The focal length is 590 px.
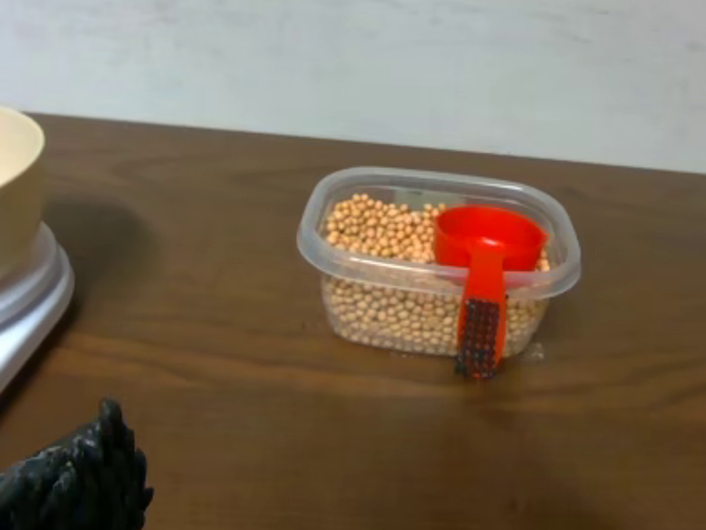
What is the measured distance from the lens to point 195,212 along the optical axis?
0.478 meters

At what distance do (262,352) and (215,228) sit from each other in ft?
0.474

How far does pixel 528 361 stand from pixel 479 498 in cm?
10.3

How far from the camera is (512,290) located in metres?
0.292

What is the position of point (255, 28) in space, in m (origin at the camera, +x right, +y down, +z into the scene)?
(-0.089, -0.220, 0.550)

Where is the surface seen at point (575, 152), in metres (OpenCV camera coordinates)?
(0.232, -0.117, 0.588)

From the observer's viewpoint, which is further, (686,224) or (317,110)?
(317,110)

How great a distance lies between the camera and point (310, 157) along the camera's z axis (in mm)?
571

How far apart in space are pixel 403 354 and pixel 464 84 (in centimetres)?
31.7

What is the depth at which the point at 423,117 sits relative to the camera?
58.3 centimetres

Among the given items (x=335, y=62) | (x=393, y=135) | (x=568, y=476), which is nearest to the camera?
(x=568, y=476)

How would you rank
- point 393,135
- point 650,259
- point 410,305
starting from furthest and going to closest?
point 393,135 > point 650,259 > point 410,305

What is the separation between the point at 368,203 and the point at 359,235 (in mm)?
34

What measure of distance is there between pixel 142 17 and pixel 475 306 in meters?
0.456

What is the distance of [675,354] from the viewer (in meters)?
0.359

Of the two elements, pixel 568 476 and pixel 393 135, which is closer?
pixel 568 476

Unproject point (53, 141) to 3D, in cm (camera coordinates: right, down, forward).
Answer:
(-27.6, -11.6, 57.1)

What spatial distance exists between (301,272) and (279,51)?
0.254 metres

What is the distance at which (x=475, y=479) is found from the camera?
0.932 feet

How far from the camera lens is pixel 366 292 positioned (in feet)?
1.051

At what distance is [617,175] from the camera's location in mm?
578

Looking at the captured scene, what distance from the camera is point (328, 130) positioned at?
1.969ft
